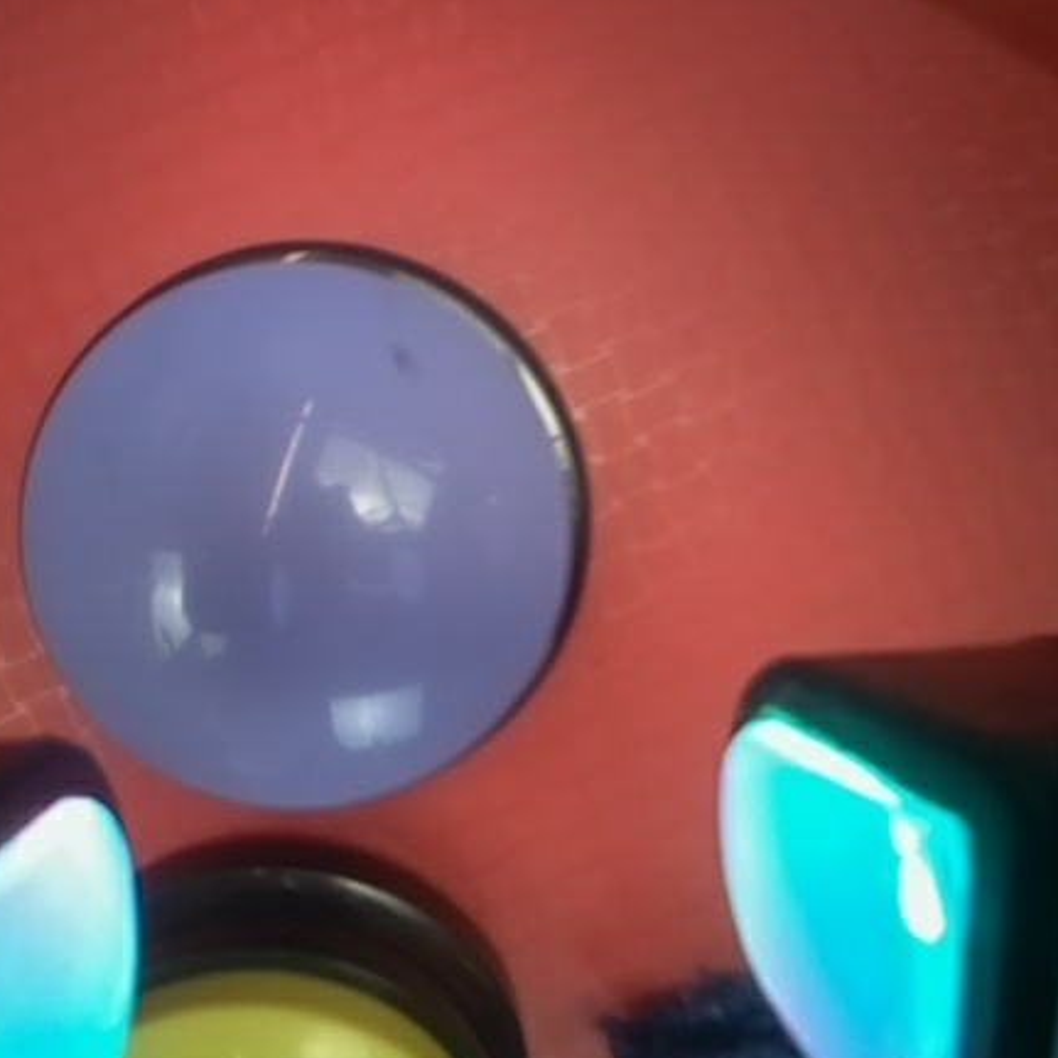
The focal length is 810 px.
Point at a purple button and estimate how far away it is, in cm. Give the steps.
Location: (300, 526)
Edge pixels: (301, 251), (301, 808)
Apparent size = 808 − 251 = 557 px
Actual size ≈ 7.0 cm
Depth = focal length × actual size / apparent size = 810 × 7.0 / 557 = 10.2 cm
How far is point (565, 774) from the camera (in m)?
0.14
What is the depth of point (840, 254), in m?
0.14
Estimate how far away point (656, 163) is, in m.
0.13
